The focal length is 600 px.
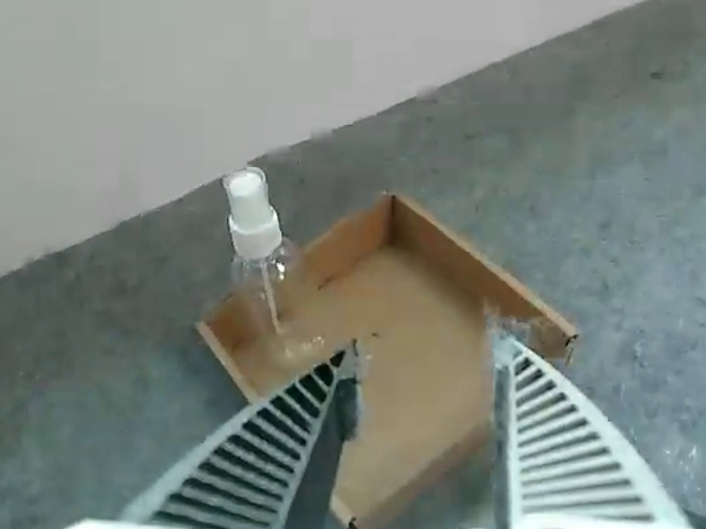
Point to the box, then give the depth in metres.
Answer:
(487, 275), 0.350 metres

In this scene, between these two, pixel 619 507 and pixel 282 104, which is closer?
pixel 619 507

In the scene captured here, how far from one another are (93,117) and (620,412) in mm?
381

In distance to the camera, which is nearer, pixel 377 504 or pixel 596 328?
pixel 377 504

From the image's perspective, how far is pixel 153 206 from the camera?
482mm

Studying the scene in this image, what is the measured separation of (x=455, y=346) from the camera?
362mm

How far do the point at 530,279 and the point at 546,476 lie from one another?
1.020ft

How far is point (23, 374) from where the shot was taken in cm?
40.1

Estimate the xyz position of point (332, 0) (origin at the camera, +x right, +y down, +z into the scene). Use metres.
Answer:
(-0.015, -0.191, 0.438)

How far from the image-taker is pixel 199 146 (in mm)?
467

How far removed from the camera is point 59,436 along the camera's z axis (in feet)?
1.208

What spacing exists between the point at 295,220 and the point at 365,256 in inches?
2.69

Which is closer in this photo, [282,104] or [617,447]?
[617,447]

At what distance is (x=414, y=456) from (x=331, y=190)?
221 millimetres

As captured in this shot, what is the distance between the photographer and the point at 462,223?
0.423 m

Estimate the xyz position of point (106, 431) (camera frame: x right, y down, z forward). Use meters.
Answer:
(-0.147, 0.100, 0.365)

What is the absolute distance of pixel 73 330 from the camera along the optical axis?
41.8 centimetres

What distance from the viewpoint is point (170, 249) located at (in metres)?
0.451
